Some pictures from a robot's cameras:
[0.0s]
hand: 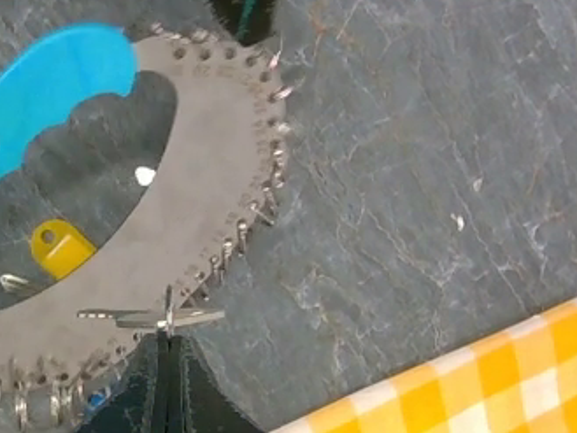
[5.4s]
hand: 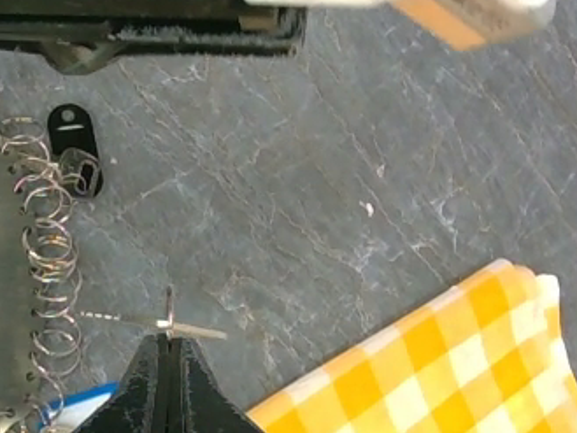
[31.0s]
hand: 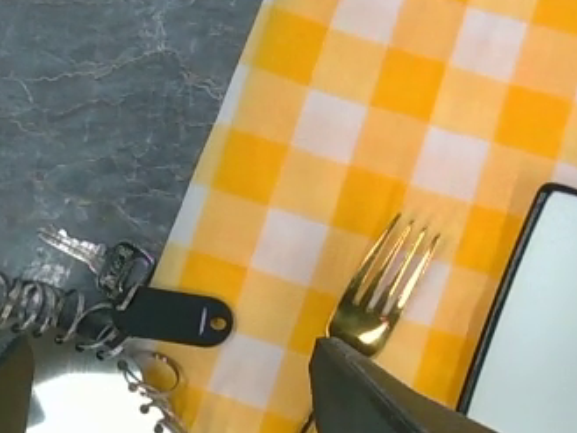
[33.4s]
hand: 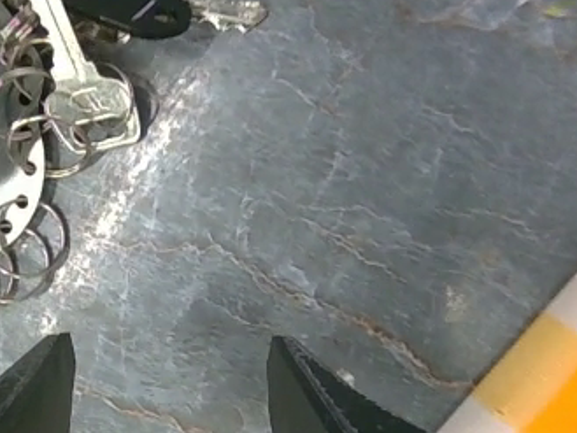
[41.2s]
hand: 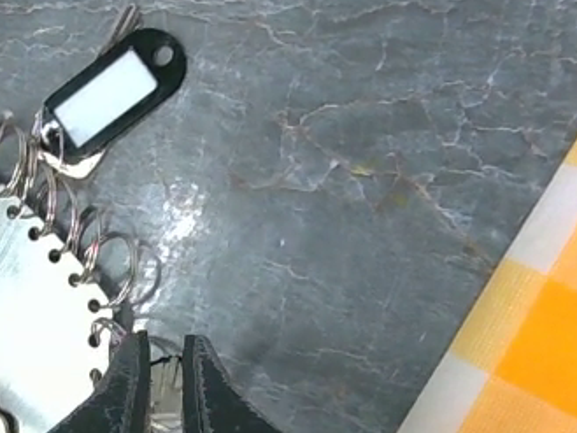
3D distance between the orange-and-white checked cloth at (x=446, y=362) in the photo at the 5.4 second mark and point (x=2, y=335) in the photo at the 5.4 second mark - 25.1 cm.
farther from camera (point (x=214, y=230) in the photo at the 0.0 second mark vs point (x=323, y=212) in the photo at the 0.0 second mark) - Point (x=323, y=212) in the photo at the 0.0 second mark.
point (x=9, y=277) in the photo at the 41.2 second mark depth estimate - 19.7 cm.
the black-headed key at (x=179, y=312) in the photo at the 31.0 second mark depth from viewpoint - 27.0 cm.
